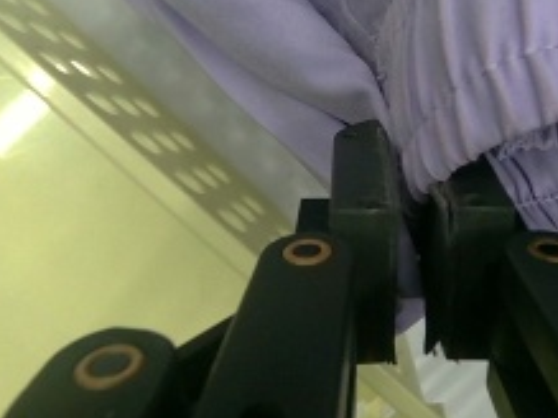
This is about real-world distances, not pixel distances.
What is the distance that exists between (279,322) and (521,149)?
7.2 cm

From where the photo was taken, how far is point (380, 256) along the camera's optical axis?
0.09 metres

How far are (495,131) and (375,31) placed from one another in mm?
46

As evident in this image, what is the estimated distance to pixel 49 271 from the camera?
0.22 meters

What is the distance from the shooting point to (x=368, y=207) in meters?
0.08

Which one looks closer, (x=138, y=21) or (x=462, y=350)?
(x=462, y=350)

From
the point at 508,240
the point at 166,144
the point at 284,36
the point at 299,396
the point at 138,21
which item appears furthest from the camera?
the point at 138,21

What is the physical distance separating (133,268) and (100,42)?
0.270 feet

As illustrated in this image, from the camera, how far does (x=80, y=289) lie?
8.69 inches

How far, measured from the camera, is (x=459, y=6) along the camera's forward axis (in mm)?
89

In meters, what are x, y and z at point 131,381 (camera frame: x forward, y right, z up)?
(0.061, -0.015, -0.018)

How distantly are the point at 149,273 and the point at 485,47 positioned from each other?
16.2 cm

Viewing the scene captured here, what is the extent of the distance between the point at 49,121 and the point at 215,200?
0.297 feet

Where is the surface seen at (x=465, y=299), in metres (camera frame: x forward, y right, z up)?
(0.084, 0.029, -0.014)

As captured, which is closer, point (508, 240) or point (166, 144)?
point (508, 240)

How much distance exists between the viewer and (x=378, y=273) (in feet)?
0.28

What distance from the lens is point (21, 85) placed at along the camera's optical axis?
212 millimetres

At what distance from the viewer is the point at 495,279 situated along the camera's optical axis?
8.3 cm

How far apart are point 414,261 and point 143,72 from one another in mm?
142

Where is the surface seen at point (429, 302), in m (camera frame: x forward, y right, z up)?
(0.093, 0.026, -0.016)

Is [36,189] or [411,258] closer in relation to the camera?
[411,258]

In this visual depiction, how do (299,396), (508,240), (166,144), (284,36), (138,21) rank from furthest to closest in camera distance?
(138,21) → (166,144) → (284,36) → (508,240) → (299,396)

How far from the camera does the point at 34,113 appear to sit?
0.696ft
